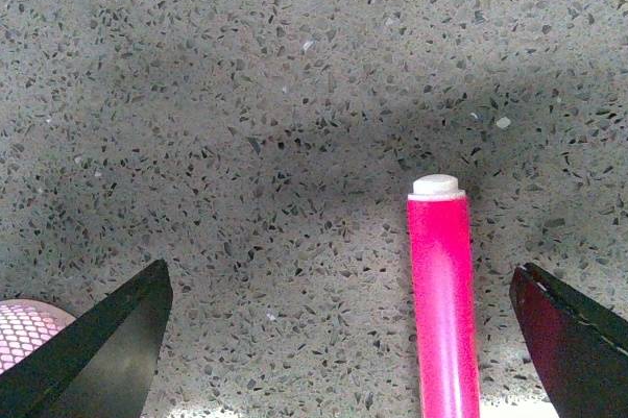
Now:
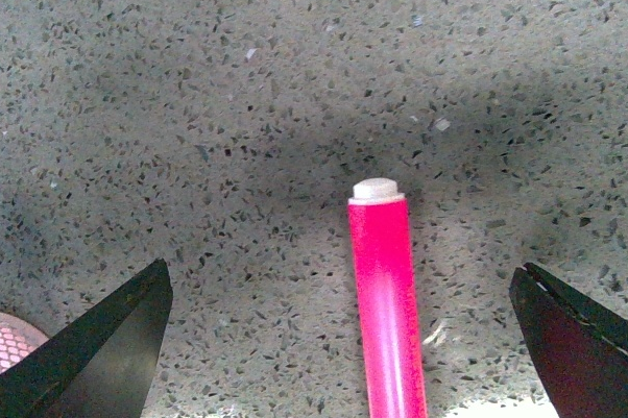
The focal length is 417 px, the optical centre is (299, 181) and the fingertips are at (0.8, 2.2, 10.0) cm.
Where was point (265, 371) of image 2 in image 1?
[313, 366]
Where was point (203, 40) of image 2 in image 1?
[258, 30]
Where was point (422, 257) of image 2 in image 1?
[478, 255]
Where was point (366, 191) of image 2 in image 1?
[427, 187]
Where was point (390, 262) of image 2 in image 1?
[450, 259]
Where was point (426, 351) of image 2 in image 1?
[479, 350]
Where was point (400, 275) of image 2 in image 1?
[459, 273]
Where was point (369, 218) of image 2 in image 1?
[429, 215]
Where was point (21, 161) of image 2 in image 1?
[65, 149]
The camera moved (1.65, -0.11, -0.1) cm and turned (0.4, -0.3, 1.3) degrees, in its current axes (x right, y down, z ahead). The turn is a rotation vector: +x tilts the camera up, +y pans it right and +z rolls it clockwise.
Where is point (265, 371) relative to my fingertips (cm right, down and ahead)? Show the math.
In image 1: (313, 366)
Lens distortion: small
With the camera's turn undone = (313, 366) rotated by (-0.4, 0.3, -1.3) degrees = (319, 369)
Parallax in x = 319 − 265 = 54 px
Pixels from centre = 319 − 299 = 20 px
Depth = (focal length × move right − pixels from centre × move ahead) ÷ parallax = (417 × 1.65 − 20 × (-0.1)) ÷ 54 = (688.05 − (-2)) ÷ 54 = 690.05 ÷ 54 = 12.8 cm
Right of the camera = (x − centre x) × depth ÷ focal length = (265 − 299) × 12.8 ÷ 417 = -1.0 cm
Down from the camera = (y − centre y) × depth ÷ focal length = (371 − 181) × 12.8 ÷ 417 = 5.8 cm
From the fingertips = (right, down, depth) − fingertips = (-1.0, 5.8, 12.8) − (0.8, 2.2, 10.0) = (-1.8, 3.6, 2.8) cm
Would closing now pinch that exact spot? no
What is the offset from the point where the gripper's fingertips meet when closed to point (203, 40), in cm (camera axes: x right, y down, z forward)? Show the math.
In image 1: (258, 30)
Lens distortion: small
With the camera's turn undone = (258, 30) rotated by (-0.4, 0.3, -1.3) degrees = (257, 34)
Parallax in x = 257 − 203 = 54 px
Pixels from centre = 257 − 299 = -42 px
Depth = (focal length × move right − pixels from centre × move ahead) ÷ parallax = (417 × 1.65 − (-42) × (-0.1)) ÷ 54 = (688.05 − 4.2) ÷ 54 = 683.85 ÷ 54 = 12.7 cm
Right of the camera = (x − centre x) × depth ÷ focal length = (203 − 299) × 12.7 ÷ 417 = -2.9 cm
Down from the camera = (y − centre y) × depth ÷ focal length = (40 − 181) × 12.7 ÷ 417 = -4.3 cm
From the fingertips = (right, down, depth) − fingertips = (-2.9, -4.3, 12.7) − (0.8, 2.2, 10.0) = (-3.7, -6.5, 2.7) cm
Would closing now pinch that exact spot? no
